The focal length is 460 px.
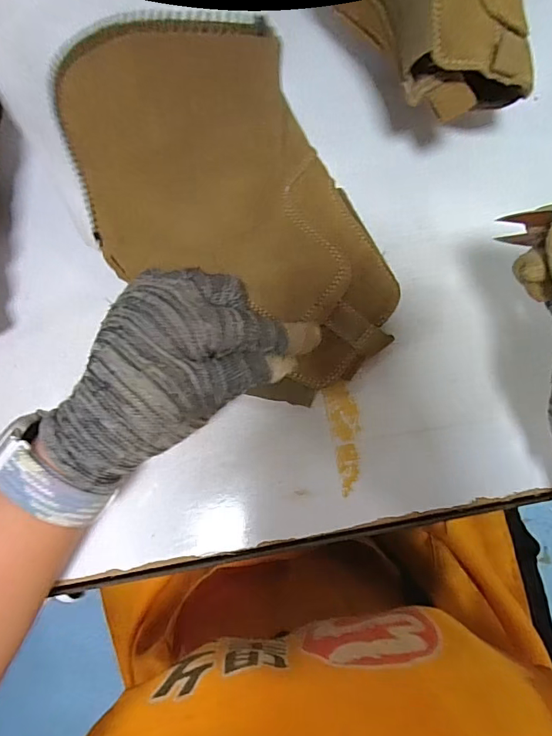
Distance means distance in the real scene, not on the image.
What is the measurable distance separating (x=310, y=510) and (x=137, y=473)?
115 millimetres

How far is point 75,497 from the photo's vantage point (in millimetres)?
233

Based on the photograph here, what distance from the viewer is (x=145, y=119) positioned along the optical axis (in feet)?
0.740

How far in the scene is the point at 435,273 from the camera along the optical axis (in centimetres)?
32.2

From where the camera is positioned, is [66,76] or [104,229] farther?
[104,229]

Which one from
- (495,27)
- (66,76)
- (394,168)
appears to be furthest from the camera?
(394,168)

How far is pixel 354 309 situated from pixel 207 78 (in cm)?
14.6

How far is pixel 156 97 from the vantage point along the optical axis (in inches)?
8.55

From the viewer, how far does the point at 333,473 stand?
0.983 feet

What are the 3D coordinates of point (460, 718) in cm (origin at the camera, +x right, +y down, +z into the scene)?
(7.9, 15.1, 19.8)

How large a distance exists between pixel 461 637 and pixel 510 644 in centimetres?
13.0

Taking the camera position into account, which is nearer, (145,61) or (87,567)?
(145,61)

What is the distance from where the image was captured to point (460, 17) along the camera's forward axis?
256 mm

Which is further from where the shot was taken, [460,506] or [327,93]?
[327,93]

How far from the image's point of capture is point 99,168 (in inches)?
10.57

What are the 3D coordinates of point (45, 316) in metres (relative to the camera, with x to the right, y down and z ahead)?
(-0.161, -0.036, 0.322)

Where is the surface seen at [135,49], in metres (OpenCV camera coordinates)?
(-0.063, -0.143, 0.206)

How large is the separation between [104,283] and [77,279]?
0.063 ft

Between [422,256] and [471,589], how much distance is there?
275 mm

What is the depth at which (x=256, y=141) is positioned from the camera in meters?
0.236

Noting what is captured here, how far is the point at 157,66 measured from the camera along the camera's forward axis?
20.9 cm

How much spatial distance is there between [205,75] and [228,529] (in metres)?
0.251

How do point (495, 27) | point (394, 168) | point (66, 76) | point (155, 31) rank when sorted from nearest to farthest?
point (155, 31) → point (66, 76) → point (495, 27) → point (394, 168)
